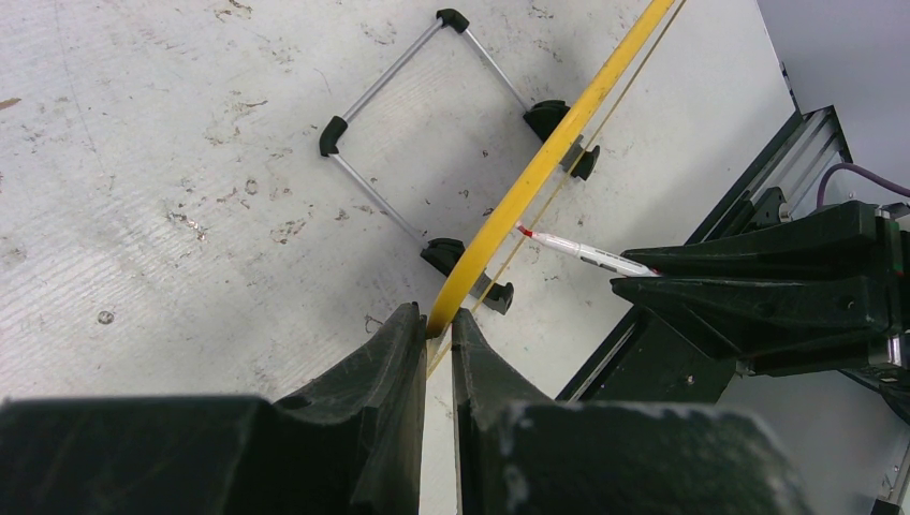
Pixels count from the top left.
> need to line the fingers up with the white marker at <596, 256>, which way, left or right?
Should be right.
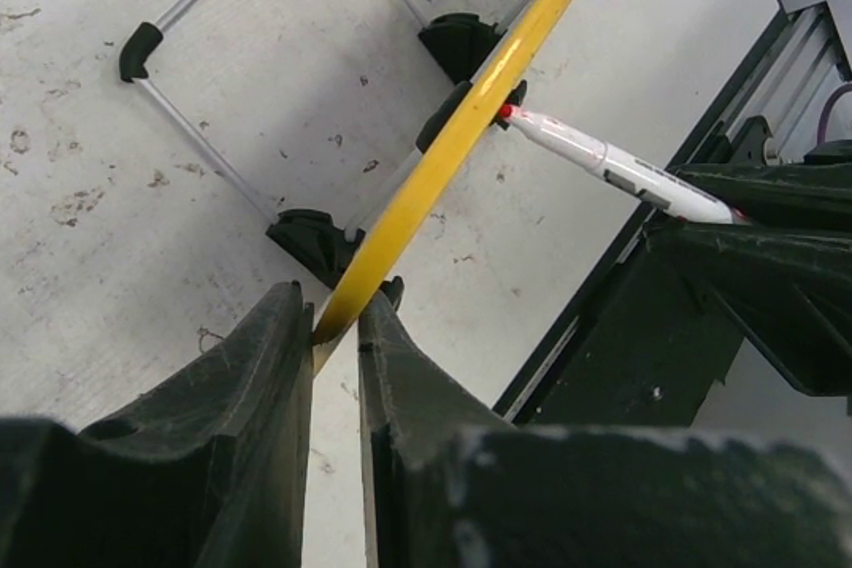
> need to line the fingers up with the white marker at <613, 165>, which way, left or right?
Should be right.
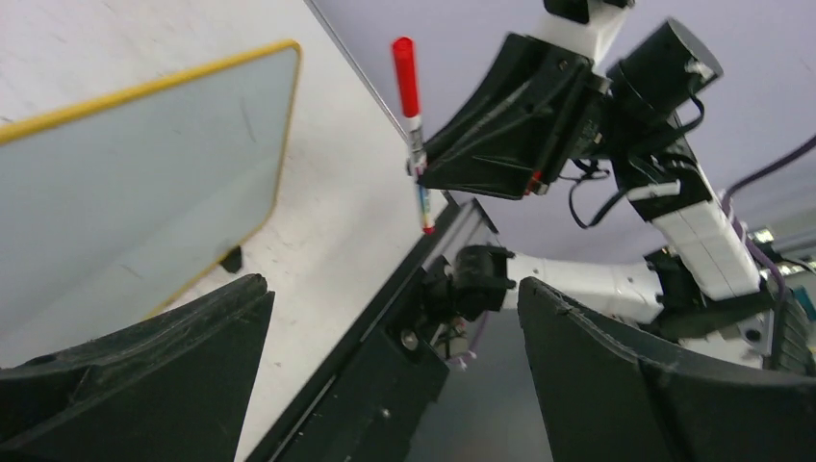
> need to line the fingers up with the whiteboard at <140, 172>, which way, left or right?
Should be left.
